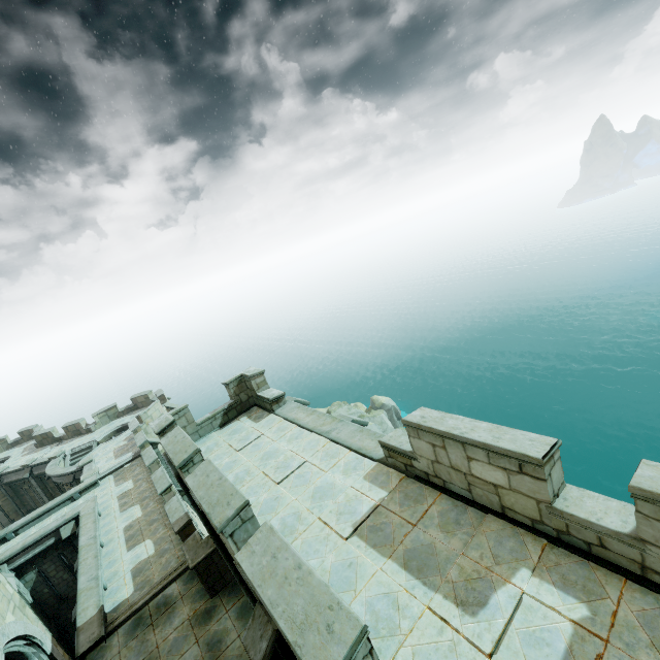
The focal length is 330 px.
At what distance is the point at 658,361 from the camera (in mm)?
49062

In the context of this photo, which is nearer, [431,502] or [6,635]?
[431,502]

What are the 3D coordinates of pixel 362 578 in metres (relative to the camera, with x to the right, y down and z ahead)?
(0.50, 3.85, 5.12)

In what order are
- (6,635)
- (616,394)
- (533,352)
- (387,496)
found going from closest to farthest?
(387,496) → (6,635) → (616,394) → (533,352)

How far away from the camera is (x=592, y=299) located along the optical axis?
7744cm

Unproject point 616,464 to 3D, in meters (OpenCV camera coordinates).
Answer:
(38.26, 17.99, 44.12)

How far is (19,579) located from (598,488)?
56873mm

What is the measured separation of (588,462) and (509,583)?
176ft

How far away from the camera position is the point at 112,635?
10977mm

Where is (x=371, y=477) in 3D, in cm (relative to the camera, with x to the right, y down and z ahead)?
(89, 316, 705)

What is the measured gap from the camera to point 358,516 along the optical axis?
6.23 metres

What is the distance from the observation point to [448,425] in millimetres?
5668

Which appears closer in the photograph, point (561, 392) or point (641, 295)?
point (561, 392)

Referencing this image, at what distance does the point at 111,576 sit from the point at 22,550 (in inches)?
308

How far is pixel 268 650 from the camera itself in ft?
15.2

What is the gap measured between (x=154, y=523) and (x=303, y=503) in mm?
13499

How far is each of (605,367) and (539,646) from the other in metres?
63.7

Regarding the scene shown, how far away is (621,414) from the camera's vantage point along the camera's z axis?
4775cm

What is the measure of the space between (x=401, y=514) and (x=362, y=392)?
2583 inches

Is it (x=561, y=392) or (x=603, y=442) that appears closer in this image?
(x=603, y=442)

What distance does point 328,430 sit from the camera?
9.30 m

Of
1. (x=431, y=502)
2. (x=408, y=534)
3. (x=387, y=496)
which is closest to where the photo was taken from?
(x=408, y=534)

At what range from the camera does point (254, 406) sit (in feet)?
42.0
